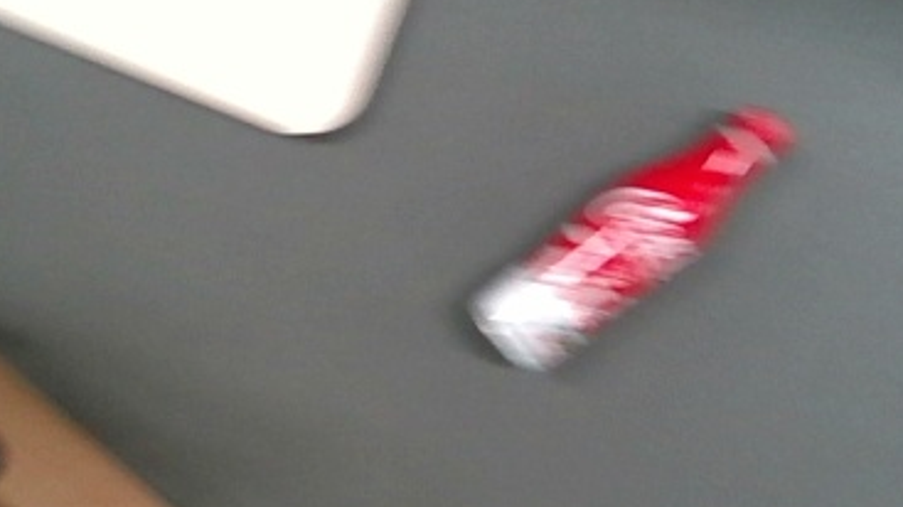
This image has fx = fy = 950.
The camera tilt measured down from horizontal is 83°.
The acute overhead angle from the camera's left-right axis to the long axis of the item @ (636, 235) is 39°.
